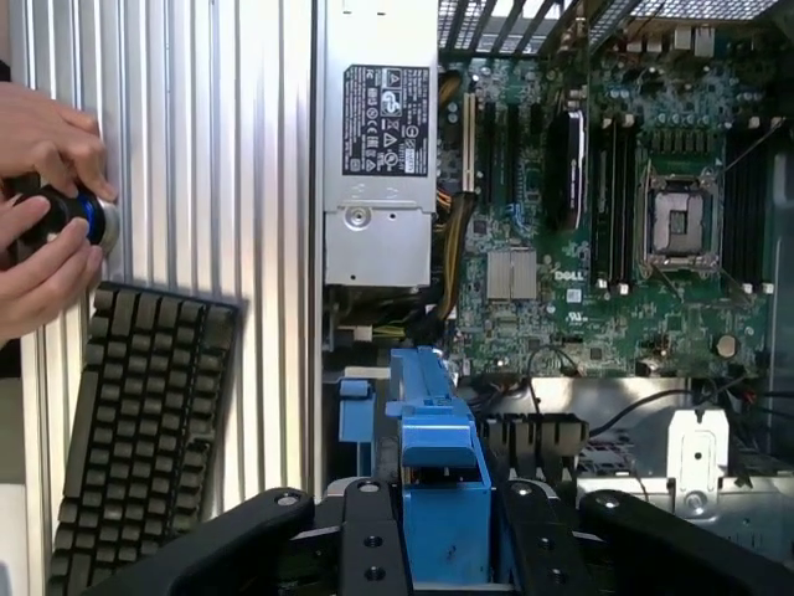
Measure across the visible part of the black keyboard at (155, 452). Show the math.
Real span ≈ 12.3 cm
Endpoints: (72, 437), (210, 463)
Span in pixels = √((210 - 72)² + (463 - 437)²) = 140 px
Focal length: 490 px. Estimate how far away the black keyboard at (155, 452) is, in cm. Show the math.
Distance from the camera = focal length × real span / span in pixels = 490 × 12.3 / 140 = 43.0 cm
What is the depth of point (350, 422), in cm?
30.5
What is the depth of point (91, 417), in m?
0.425
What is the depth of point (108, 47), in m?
0.445
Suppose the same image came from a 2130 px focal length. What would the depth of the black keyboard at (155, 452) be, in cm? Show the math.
Distance from the camera = focal length × real span / span in pixels = 2130 × 12.3 / 140 = 187.1 cm
